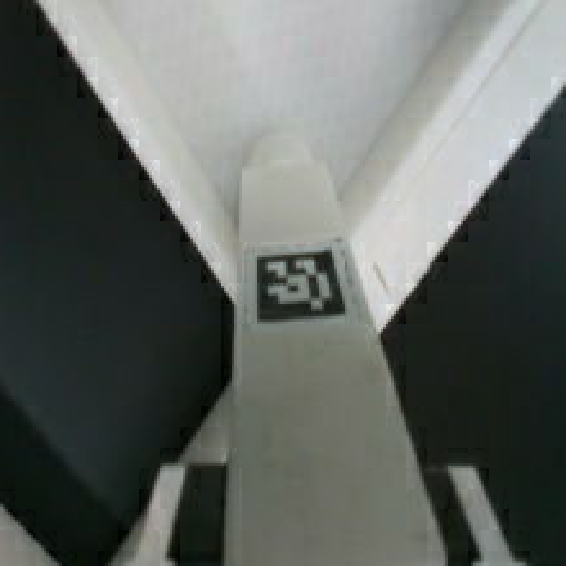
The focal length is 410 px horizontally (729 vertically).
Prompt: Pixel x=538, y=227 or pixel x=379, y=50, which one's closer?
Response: Pixel x=379, y=50.

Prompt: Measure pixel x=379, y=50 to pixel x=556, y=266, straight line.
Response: 5 inches.

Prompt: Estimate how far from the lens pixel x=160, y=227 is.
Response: 7 inches.

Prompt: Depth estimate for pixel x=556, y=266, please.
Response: 8 inches.

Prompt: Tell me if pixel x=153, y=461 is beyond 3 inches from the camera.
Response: Yes.

